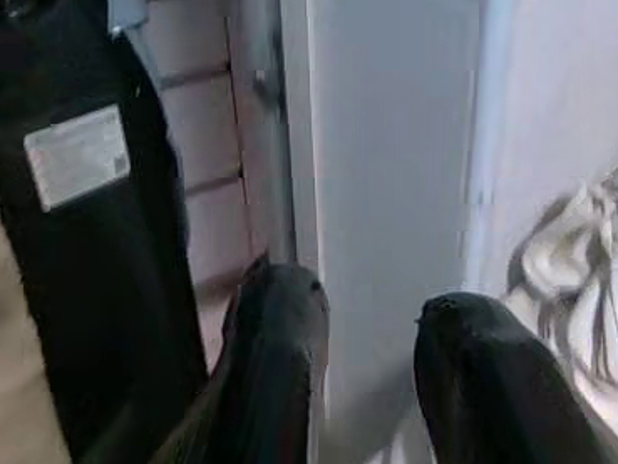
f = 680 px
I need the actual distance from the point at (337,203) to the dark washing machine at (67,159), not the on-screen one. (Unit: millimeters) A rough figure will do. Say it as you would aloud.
one hundred sixty-eight millimetres

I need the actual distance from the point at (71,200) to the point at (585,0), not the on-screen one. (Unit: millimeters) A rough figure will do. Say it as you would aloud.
three hundred nine millimetres

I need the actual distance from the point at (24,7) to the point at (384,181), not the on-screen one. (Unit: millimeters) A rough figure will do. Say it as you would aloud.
two hundred twenty-seven millimetres

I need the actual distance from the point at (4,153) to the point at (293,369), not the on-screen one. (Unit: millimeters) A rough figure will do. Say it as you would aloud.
three hundred fifty-nine millimetres

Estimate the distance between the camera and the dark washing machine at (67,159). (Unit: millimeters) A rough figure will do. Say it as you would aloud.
four hundred seven millimetres

